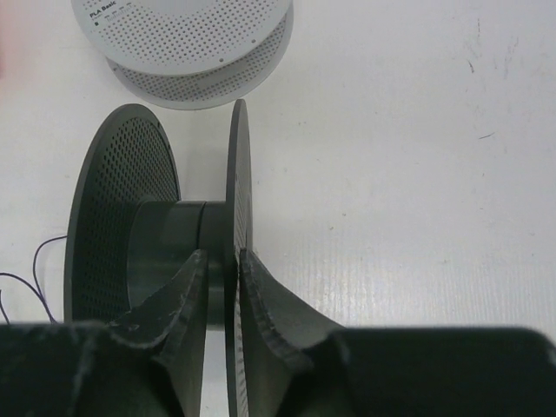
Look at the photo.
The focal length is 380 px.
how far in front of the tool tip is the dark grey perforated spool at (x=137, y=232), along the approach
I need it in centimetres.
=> 3.8 cm
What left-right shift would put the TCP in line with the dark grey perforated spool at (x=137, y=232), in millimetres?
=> 46 mm left
